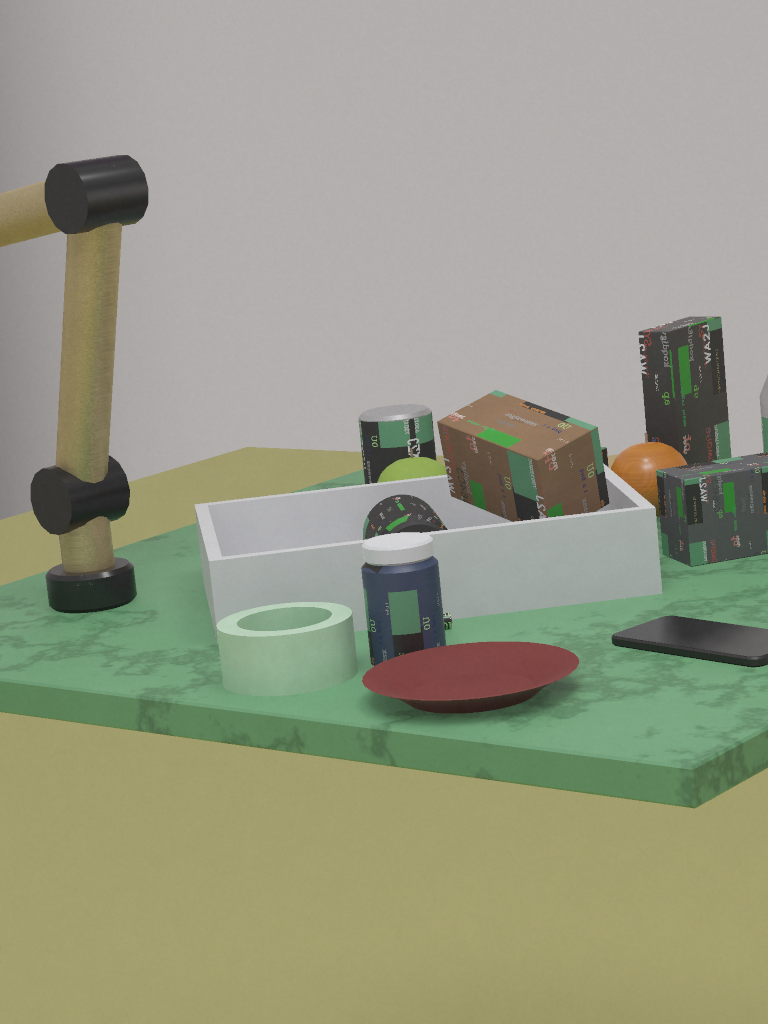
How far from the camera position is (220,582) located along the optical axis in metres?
2.22

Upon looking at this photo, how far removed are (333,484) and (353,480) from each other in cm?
2.5

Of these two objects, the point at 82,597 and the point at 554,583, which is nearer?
the point at 554,583

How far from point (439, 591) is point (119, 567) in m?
0.43

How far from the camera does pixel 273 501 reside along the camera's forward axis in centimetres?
246.8

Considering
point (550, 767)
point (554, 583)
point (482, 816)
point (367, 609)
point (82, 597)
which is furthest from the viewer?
point (482, 816)

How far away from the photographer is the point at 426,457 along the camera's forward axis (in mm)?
2610

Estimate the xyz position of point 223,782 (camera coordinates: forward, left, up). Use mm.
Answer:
(5070, 306, -515)

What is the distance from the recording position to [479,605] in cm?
225.2

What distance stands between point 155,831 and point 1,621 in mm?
2450

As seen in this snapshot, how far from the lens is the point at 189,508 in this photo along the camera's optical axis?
25.634 feet

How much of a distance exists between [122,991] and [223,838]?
709mm

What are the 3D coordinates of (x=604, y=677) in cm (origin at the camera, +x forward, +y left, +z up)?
(202.3, -16.8, -12.6)

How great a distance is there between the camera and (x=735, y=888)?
422.9 centimetres

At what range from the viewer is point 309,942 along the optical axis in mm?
4178

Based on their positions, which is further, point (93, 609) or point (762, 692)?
point (93, 609)

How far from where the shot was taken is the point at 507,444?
228.5cm

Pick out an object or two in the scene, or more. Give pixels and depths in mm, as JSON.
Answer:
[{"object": "jar", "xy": [402, 595], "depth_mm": 2071}, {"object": "plate", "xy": [471, 675], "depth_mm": 2051}]
